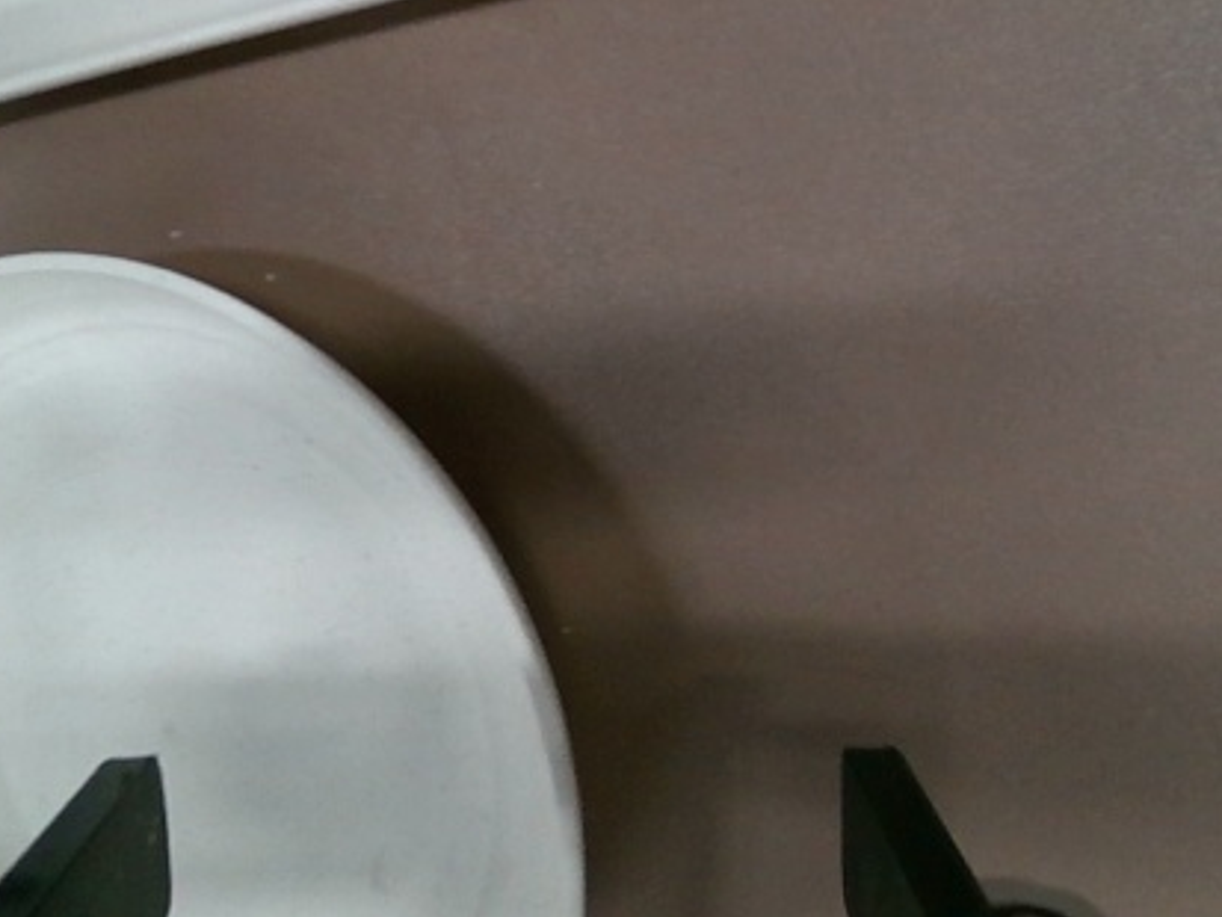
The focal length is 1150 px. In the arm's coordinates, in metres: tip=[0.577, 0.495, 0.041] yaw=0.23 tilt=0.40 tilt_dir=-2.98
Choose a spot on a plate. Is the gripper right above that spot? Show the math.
Plate: pixel (84, 516)
Where the gripper would land: (557, 724)
Offset right in the picture ≈ -0.114 m
Offset up in the picture ≈ 0.022 m
Picture right, in the arm's axes = (cos(yaw), sin(yaw)) = (cos(0.23), sin(0.23)) = (0.974, 0.228)
Picture up, in the arm's axes = (-sin(yaw), cos(yaw)) = (-0.228, 0.974)
Move = offset right * picture right + offset up * picture up = -0.114 * (0.974, 0.228) + 0.022 * (-0.228, 0.974) = (-0.116, -0.005) m
Goal = tip + move = (0.577, 0.495) + (-0.116, -0.005) = (0.461, 0.490) m
Length of the move = sqrt((-0.116)^2 + (-0.005)^2) = 0.116 m
Lined up (within 0.02 m)? 0.116 >= 0.02, so no
